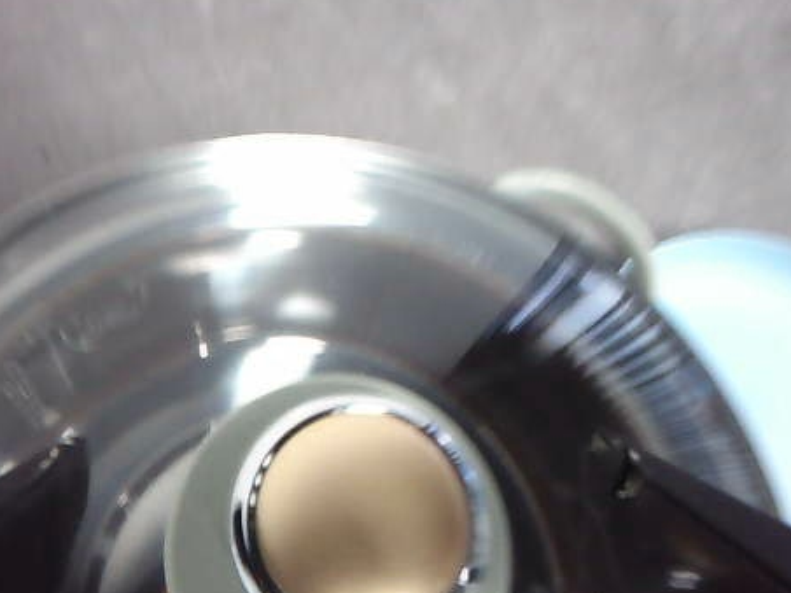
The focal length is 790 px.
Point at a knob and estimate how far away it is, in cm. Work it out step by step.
Pixel: (361, 534)
Edges: (281, 591), (442, 454)
Size in the image = √((442 − 281)² + (591 − 454)²) = 211 px
True size ≈ 4.0 cm
Distance from the camera = focal length × true size ÷ size in the image = 790 × 4.0 ÷ 211 = 15.0 cm
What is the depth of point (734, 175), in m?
0.440
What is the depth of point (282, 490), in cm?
14.7
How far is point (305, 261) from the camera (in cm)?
25.0
